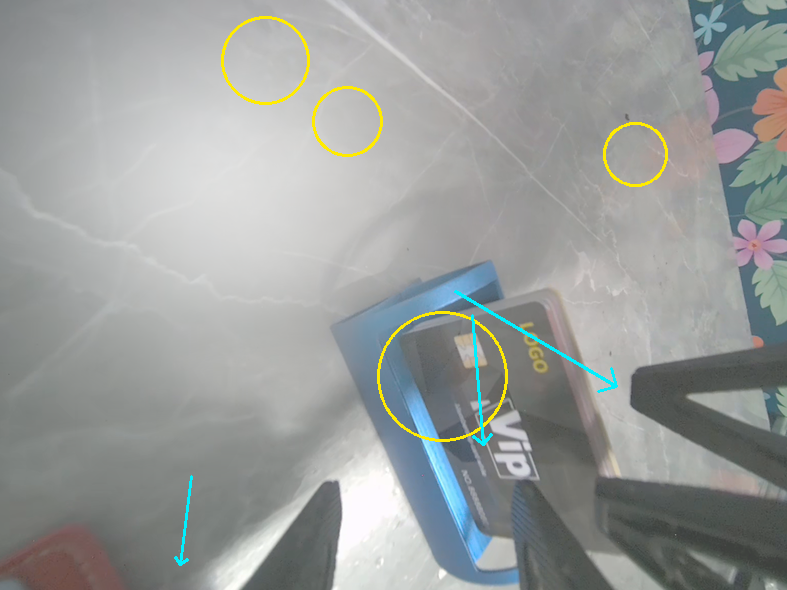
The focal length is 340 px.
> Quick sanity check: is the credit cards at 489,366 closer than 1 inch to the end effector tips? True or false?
false
